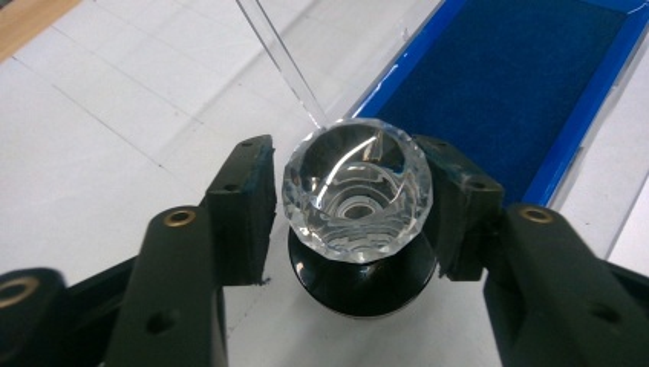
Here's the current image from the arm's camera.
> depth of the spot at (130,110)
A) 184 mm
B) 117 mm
A) 184 mm
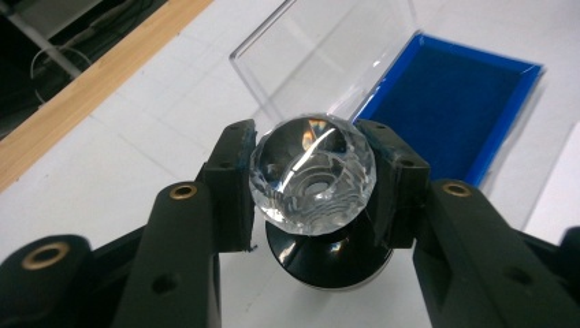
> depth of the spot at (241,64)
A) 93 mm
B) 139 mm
B) 139 mm
